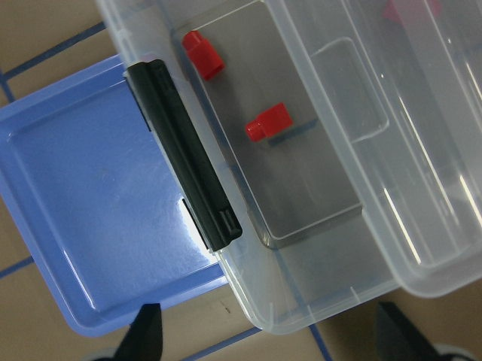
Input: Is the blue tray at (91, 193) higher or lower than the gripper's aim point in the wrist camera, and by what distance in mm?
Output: up by 6
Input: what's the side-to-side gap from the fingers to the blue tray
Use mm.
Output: left by 226
